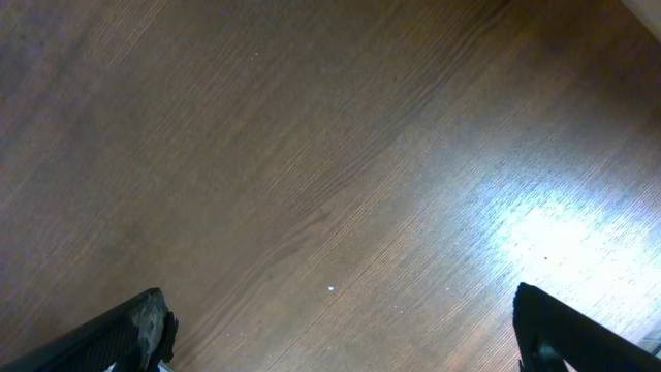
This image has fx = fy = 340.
From the camera, how far is the spot at <376, 310>?
[A] 69.4 inches
[B] 25.1 inches
[C] 15.1 inches
[D] 41.7 inches
Answer: [C]
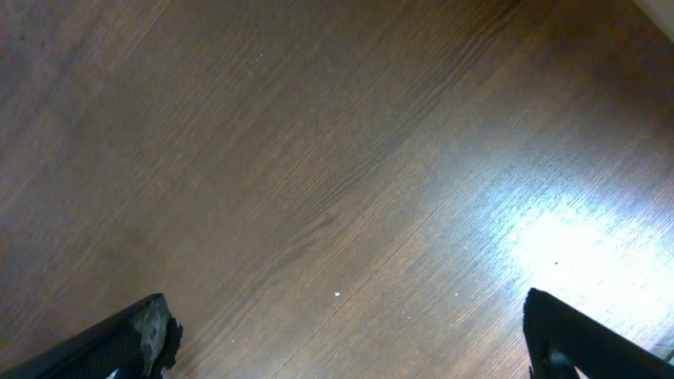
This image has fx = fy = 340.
From the camera, how far is the spot at <569, 51>?
[A] 26.1 inches
[B] 13.8 inches
Answer: [B]
